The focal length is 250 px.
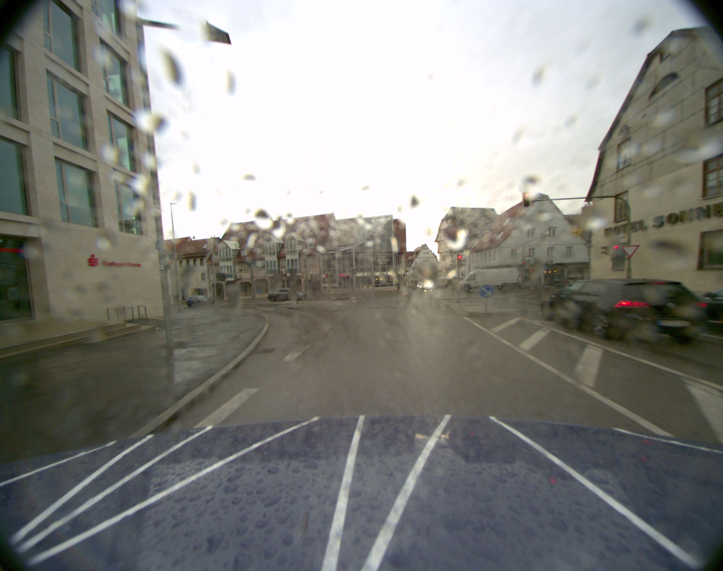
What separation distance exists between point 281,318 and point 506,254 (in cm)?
3126

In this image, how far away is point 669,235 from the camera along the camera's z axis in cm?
1245

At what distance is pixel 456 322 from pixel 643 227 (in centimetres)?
1332

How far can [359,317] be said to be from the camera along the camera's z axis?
12.7 m

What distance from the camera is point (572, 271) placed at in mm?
32931

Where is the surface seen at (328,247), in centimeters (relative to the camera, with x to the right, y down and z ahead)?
(-530, -621, 3890)

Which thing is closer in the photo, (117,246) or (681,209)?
(681,209)

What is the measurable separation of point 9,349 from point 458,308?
15072mm

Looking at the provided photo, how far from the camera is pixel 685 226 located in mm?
11711

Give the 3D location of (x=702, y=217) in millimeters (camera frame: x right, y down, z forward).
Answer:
(14657, -3044, 10965)

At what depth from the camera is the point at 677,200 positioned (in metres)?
12.0

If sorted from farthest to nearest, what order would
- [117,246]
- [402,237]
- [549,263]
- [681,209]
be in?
1. [402,237]
2. [549,263]
3. [117,246]
4. [681,209]

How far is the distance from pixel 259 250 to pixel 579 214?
48.4m

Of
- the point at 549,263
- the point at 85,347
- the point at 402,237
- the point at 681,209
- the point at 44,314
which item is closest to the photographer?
the point at 85,347

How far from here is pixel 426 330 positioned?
8263 millimetres

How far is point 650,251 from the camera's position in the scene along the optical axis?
13410 mm

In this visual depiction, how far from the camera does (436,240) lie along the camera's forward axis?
75464 mm

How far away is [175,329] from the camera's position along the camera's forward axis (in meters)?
11.0

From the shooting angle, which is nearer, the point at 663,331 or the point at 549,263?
the point at 663,331

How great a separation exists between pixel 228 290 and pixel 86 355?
46525mm

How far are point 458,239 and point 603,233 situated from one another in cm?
983

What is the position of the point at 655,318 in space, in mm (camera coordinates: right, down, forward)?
(6267, 647, 5429)
